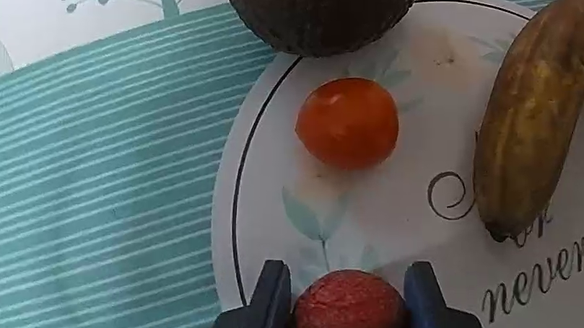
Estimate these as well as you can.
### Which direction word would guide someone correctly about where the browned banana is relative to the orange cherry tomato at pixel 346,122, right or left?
right

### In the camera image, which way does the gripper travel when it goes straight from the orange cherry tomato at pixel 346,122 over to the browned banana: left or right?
right

